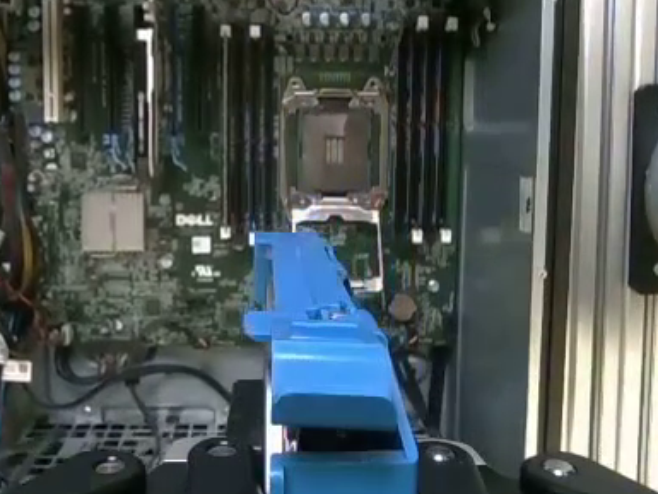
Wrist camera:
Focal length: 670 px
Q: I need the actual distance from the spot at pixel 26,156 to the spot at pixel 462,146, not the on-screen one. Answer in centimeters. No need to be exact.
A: About 31 centimeters, straight-line.
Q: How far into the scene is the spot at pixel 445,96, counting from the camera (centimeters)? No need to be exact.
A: Close to 48 centimeters.
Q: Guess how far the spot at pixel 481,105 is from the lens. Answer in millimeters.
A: 463 millimeters or so.
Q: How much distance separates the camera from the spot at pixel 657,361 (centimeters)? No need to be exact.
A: Depth: 57 centimeters.
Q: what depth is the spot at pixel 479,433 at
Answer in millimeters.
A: The depth is 465 millimeters.
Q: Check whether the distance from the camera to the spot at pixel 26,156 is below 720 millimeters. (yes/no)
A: Yes.
